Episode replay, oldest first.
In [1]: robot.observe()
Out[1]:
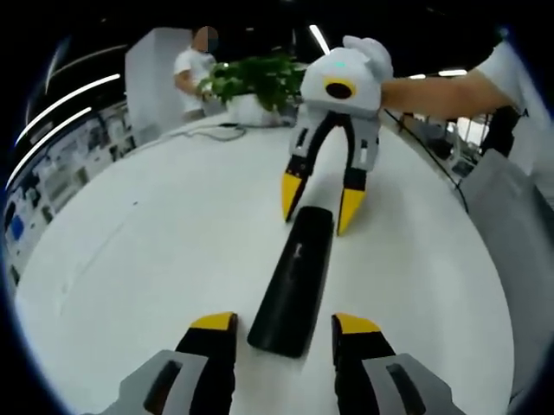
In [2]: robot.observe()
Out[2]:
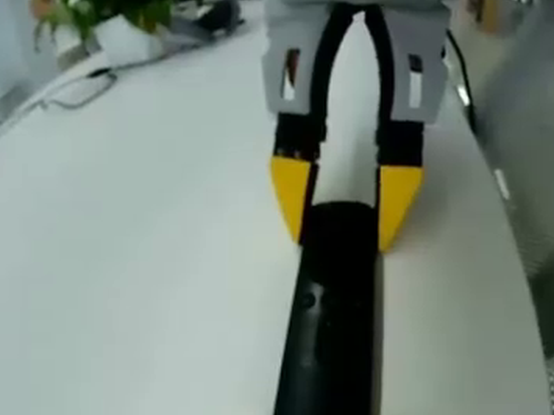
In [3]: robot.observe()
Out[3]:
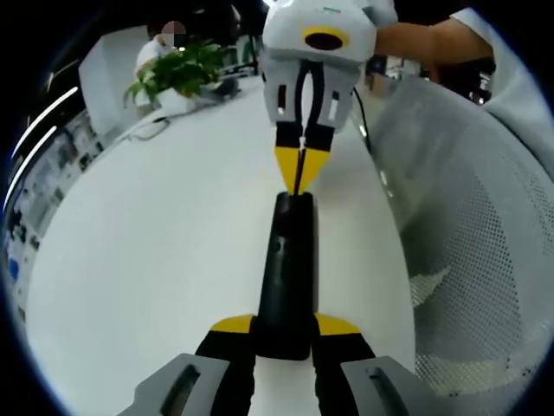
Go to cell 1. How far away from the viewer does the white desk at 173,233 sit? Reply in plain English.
Maybe 19 centimetres.

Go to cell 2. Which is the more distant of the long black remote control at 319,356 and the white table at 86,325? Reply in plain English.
It would be the white table.

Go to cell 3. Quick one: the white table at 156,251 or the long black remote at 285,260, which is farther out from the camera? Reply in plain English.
The white table, it's more distant.

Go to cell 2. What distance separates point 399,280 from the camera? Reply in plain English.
Approximately 16 centimetres.

